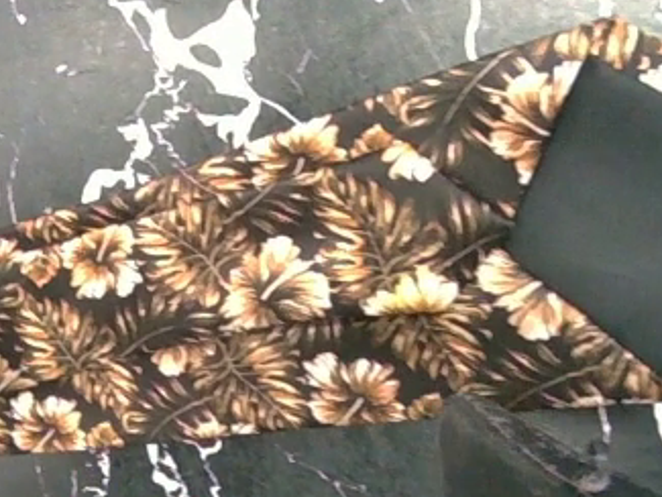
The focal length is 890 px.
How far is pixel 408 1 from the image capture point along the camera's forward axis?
19.7 centimetres

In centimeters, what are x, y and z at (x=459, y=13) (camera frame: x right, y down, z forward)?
(2.6, -4.9, 19.4)

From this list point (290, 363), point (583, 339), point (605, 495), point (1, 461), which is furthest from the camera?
point (1, 461)

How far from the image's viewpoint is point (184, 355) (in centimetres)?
22.5

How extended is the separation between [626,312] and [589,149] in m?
0.034

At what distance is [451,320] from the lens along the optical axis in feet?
0.652

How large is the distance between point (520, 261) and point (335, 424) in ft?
0.208

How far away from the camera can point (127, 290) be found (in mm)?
223

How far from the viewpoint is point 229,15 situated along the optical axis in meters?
0.211

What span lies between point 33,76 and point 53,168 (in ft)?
0.082

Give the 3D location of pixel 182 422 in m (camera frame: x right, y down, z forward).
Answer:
(-0.040, 0.046, 0.230)

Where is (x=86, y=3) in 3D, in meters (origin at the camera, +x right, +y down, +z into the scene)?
(-0.063, -0.062, 0.224)

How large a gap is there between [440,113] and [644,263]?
0.052 m

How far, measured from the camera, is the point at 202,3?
213 mm

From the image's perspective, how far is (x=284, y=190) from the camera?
201mm

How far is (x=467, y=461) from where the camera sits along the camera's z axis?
0.443 ft

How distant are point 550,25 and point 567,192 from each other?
34 millimetres

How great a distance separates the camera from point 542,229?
19.3 centimetres

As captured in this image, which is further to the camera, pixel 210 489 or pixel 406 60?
pixel 210 489

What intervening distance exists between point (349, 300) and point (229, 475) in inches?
2.73

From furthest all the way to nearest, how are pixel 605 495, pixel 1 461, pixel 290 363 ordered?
pixel 1 461
pixel 290 363
pixel 605 495

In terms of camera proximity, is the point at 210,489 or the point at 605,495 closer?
the point at 605,495

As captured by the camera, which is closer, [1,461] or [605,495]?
[605,495]
